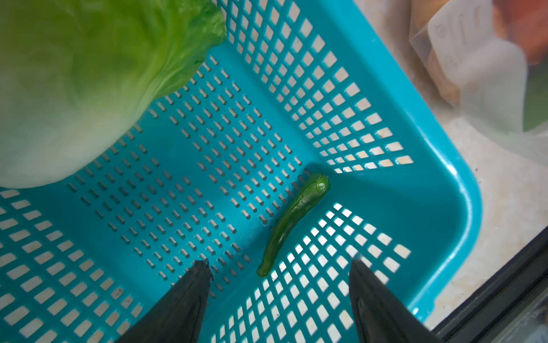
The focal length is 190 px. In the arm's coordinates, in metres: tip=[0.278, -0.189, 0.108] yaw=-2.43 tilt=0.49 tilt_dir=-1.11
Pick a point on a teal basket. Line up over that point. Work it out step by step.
Teal basket: pixel (299, 100)
Going straight down, the gripper lands at: (262, 219)
Offset right in the picture ≈ 0.027 m
Offset up in the picture ≈ 0.098 m
Picture right, in the arm's axes = (cos(yaw), sin(yaw)) = (cos(-2.43), sin(-2.43)) = (-0.757, -0.653)
Picture up, in the arm's axes = (-sin(yaw), cos(yaw)) = (0.653, -0.757)
Move = offset right · picture right + offset up · picture up = 0.027 · (-0.757, -0.653) + 0.098 · (0.653, -0.757) = (0.044, -0.092) m
Target = tip + move = (0.278, -0.189) + (0.044, -0.092) = (0.322, -0.281) m
Distance to move = √(0.044² + (-0.092)²) = 0.102 m
Lined up before the move (within 0.02 m)? 0.102 ≥ 0.02, so no
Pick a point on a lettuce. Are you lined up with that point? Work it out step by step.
Lettuce: pixel (92, 57)
Going straight down, the gripper lands at: (262, 219)
Offset right in the picture ≈ -0.087 m
Offset up in the picture ≈ 0.098 m
Picture right, in the arm's axes = (cos(yaw), sin(yaw)) = (cos(-2.43), sin(-2.43)) = (-0.757, -0.653)
Picture up, in the arm's axes = (-sin(yaw), cos(yaw)) = (0.653, -0.757)
Move = offset right · picture right + offset up · picture up = -0.087 · (-0.757, -0.653) + 0.098 · (0.653, -0.757) = (0.130, -0.017) m
Target = tip + move = (0.278, -0.189) + (0.130, -0.017) = (0.408, -0.206) m
Distance to move = √(0.130² + (-0.017)²) = 0.131 m
Lined up (within 0.02 m)? 0.131 ≥ 0.02, so no
